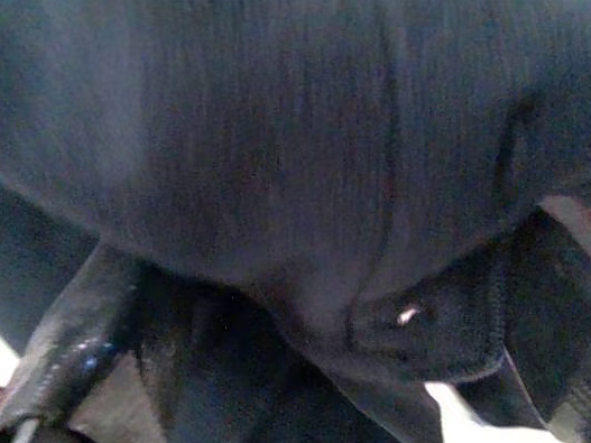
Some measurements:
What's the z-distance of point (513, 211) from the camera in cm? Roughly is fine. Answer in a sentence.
Point (513, 211) lies at roughly 7 centimeters from the camera.

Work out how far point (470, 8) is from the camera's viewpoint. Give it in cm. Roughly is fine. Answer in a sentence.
The camera sees point (470, 8) at a depth of 6 centimeters.

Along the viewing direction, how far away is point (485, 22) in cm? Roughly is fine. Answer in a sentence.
In camera coordinates, point (485, 22) has a depth of 6 centimeters.

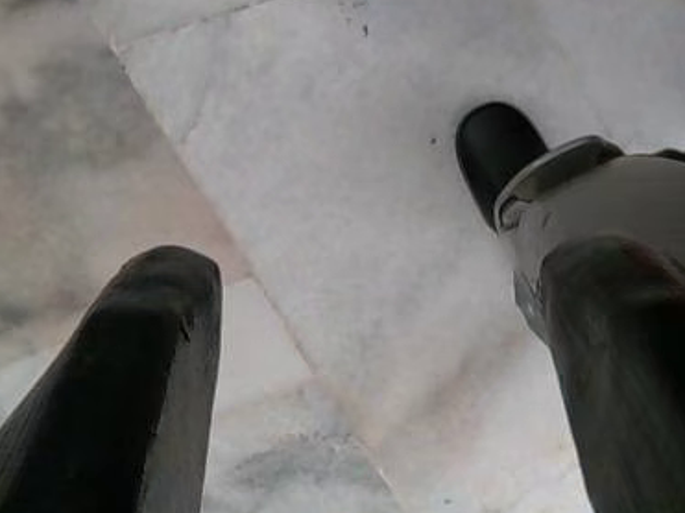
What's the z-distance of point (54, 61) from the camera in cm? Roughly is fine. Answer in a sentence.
Point (54, 61) lies at roughly 62 centimeters from the camera.

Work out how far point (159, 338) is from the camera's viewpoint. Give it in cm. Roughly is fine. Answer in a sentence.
The camera sees point (159, 338) at a depth of 7 centimeters.

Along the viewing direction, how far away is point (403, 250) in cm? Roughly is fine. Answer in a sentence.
In camera coordinates, point (403, 250) has a depth of 64 centimeters.

